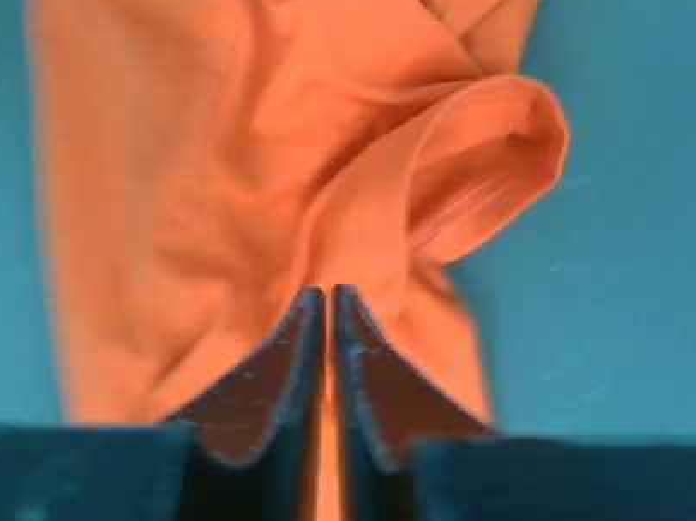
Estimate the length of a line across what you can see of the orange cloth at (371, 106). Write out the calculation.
Real span ≈ 19.7 cm
Opposite edges: (36, 106), (558, 106)
Apparent span = 558 - 36 = 522 px
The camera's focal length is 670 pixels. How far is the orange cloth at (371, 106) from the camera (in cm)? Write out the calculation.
Distance = focal length * real span / apparent span = 670 * 19.7 / 522 = 25.3 cm
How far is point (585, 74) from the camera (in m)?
0.26
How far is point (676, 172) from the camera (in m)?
0.26
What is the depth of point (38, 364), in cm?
28.4
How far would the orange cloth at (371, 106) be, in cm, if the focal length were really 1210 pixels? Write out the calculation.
Distance = focal length * real span / apparent span = 1210 * 19.7 / 522 = 45.7 cm
